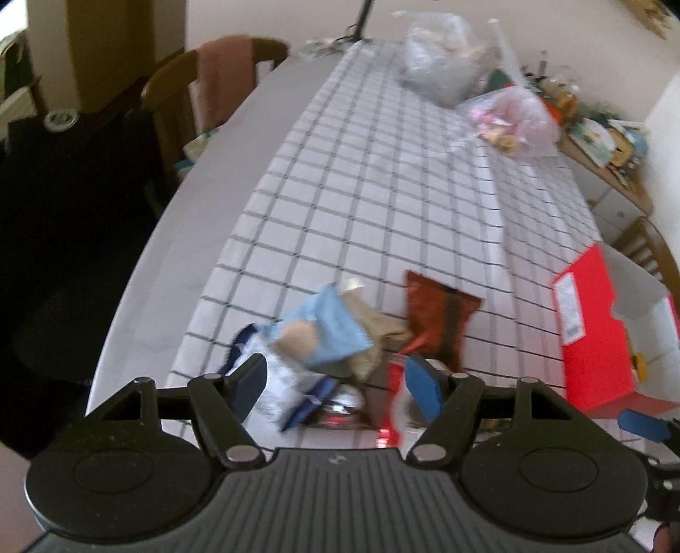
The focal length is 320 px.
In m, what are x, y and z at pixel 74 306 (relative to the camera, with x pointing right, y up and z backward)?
(-0.428, -0.038, -0.385)

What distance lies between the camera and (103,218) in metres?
0.481

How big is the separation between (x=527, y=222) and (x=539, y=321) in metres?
0.199

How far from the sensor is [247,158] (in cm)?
39.8

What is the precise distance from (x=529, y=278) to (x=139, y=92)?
2579mm

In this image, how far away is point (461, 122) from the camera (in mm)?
611

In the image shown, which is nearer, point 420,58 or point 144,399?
point 144,399

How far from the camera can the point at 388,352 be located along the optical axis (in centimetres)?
27.4

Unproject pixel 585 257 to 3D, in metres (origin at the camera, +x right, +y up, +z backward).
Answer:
(0.337, 0.035, -0.334)

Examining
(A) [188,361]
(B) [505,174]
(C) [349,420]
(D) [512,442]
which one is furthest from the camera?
(B) [505,174]

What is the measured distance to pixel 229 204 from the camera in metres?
0.349

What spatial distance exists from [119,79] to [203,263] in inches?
94.46

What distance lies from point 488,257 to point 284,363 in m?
0.313

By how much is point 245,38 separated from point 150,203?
1.558ft

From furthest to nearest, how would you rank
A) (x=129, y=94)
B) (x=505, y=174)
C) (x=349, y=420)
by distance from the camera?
(x=129, y=94) > (x=505, y=174) > (x=349, y=420)

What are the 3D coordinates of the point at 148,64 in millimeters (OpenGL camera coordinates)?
(-1518, 1771, -1763)

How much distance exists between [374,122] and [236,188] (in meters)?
0.298

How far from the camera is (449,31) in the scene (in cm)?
52.2

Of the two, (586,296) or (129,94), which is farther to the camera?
(129,94)

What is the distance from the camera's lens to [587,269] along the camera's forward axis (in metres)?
0.327

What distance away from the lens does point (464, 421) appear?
0.070m

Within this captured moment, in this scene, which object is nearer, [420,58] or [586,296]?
[586,296]

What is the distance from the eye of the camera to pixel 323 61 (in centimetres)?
64.9
